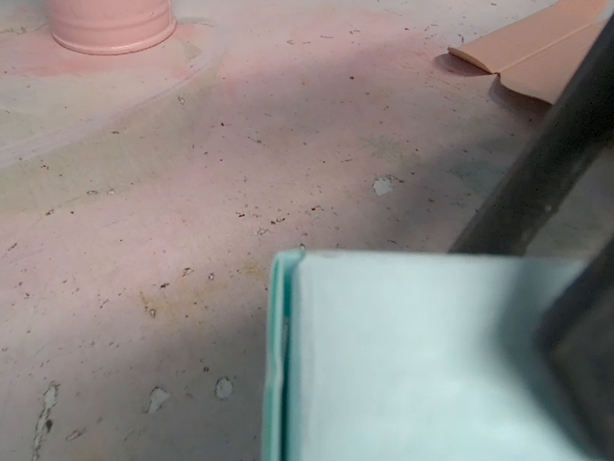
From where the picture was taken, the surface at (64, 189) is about 8 inches away.
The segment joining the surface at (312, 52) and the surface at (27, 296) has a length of 10 inches.
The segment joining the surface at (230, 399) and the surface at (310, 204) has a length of 4 inches.
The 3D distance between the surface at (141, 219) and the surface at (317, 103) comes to 5 inches.
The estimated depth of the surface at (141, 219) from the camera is 8 inches.
